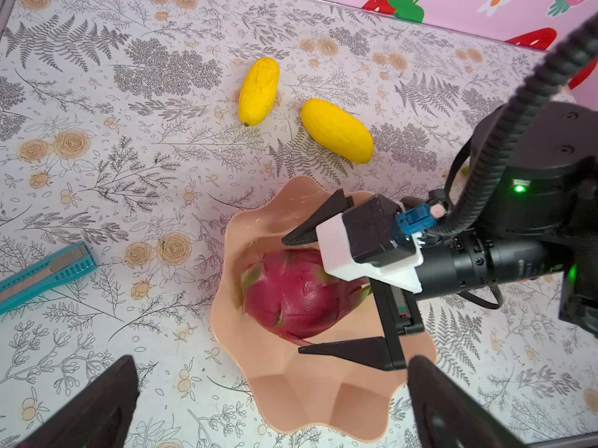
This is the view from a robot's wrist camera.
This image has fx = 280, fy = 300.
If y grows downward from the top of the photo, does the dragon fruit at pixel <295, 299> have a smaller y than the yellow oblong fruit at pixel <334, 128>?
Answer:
No.
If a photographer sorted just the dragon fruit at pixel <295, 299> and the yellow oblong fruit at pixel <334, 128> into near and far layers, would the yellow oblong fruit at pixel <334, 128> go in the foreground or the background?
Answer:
The background.
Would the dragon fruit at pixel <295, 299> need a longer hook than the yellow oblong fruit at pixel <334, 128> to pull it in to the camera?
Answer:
No.
